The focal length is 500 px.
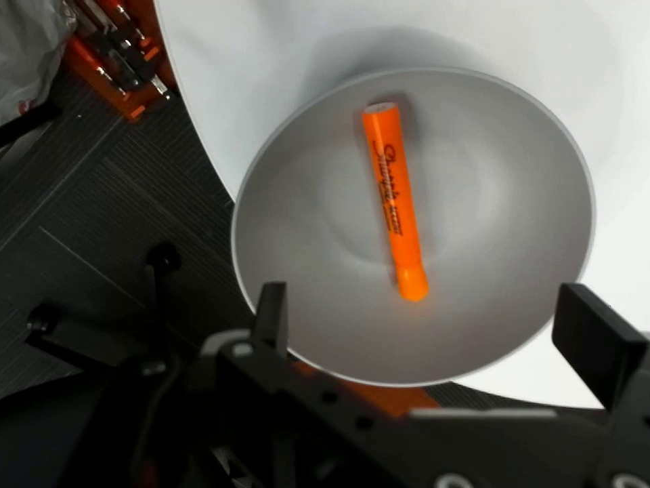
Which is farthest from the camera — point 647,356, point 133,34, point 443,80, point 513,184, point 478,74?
point 133,34

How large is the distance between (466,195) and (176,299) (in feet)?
3.318

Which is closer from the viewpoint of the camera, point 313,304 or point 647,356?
point 647,356

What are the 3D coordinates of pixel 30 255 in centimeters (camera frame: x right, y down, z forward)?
(-66.8, 2.5, 112.9)

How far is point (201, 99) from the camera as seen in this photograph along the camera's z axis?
0.895 ft

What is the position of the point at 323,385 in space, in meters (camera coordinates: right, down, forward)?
(0.000, 0.027, 0.094)

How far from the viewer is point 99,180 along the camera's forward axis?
103.1 cm

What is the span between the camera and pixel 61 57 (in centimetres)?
89.8

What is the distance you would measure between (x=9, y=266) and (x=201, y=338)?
46.7 centimetres

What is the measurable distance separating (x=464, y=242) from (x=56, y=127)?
3.042 ft

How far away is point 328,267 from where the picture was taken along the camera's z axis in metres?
0.306

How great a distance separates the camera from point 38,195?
1050 millimetres

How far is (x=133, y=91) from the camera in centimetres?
90.6

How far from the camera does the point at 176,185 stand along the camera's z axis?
1.034 meters

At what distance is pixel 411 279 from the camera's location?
12.07 inches

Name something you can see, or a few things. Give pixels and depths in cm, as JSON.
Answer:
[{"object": "bowl", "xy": [479, 224], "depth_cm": 30.3}]

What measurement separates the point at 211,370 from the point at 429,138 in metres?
0.206

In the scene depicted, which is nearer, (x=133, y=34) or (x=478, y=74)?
(x=478, y=74)
